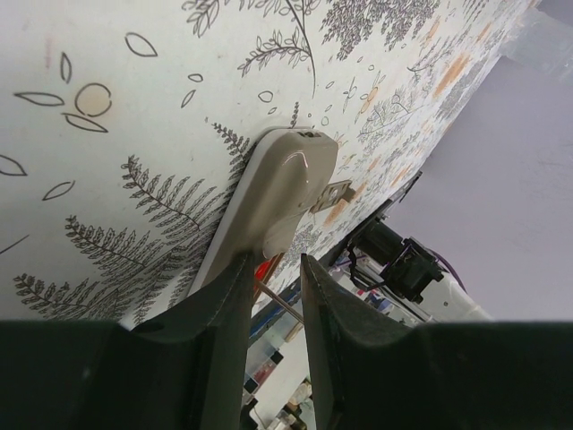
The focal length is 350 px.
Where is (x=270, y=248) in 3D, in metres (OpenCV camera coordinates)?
(-0.004, 0.014, 0.158)

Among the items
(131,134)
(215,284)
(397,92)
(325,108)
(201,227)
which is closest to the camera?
(131,134)

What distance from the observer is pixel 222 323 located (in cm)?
7.6

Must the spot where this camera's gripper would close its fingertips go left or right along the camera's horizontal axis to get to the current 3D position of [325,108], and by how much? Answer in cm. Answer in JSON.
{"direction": "right", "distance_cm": 2.2}

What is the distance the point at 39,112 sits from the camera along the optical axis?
0.061 metres

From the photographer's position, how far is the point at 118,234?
10.0 cm

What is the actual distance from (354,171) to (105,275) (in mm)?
217

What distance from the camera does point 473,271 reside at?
824 mm

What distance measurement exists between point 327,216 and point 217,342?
0.248m

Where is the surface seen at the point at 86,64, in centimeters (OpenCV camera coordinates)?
(-3.5, -2.8, 6.2)

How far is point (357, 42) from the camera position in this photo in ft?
0.463

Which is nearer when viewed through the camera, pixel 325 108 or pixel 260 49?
pixel 260 49

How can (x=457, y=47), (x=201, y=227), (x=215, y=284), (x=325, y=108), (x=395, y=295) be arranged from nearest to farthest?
(x=215, y=284) → (x=201, y=227) → (x=325, y=108) → (x=457, y=47) → (x=395, y=295)

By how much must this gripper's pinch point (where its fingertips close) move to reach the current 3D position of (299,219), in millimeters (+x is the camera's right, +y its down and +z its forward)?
(11, -18, 19)

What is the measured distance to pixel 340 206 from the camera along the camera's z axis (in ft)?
1.080

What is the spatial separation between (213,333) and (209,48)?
0.211 ft

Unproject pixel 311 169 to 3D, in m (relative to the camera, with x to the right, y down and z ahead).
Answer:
(0.012, -0.019, 0.139)

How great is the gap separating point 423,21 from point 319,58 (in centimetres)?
10.0

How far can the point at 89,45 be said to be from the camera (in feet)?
0.199

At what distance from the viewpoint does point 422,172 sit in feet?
2.630

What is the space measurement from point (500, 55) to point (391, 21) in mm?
582

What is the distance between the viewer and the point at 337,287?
4.06 inches

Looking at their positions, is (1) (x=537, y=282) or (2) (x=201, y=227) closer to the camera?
(2) (x=201, y=227)

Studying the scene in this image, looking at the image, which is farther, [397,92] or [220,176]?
[397,92]

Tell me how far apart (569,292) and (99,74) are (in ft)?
3.058

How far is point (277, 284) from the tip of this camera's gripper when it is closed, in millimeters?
189

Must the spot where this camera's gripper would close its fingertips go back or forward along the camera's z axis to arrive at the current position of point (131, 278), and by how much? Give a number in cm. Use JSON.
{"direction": "back", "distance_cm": 2.9}
